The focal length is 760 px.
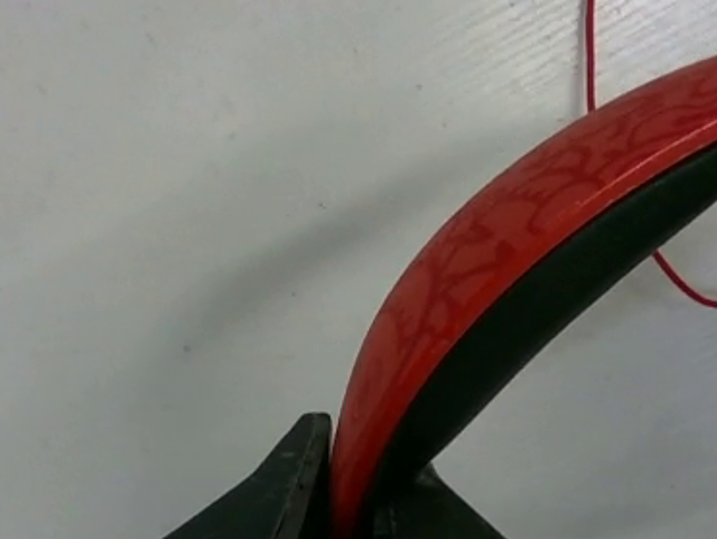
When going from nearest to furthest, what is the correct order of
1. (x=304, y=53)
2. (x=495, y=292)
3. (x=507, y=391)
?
(x=495, y=292) < (x=304, y=53) < (x=507, y=391)

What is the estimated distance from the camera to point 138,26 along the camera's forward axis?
0.304m

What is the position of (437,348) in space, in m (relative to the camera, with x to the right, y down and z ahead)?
(0.010, 0.010, 0.093)

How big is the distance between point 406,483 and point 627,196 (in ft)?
0.153

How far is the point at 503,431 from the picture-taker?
0.324 meters

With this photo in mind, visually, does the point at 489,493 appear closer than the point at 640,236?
No

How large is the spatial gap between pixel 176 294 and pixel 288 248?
5.3cm

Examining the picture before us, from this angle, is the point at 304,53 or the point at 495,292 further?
the point at 304,53

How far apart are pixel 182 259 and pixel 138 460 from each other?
98 millimetres

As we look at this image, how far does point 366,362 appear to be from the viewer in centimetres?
10.6

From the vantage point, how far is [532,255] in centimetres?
9.0

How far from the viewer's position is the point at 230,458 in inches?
13.35

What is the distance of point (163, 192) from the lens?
317mm

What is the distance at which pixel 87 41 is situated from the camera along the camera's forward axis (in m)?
0.307

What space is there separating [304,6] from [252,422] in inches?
6.82

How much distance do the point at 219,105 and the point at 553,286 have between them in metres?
0.239

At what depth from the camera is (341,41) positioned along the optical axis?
29.9cm

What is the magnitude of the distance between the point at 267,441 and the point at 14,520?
0.134 meters

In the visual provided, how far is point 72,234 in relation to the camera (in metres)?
0.324

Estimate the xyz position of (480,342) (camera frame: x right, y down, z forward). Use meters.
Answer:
(0.015, 0.009, 0.093)

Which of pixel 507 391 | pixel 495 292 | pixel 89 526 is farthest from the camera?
pixel 89 526

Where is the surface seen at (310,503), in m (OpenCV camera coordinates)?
(-0.007, 0.031, 0.099)

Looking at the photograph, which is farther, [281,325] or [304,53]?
[281,325]
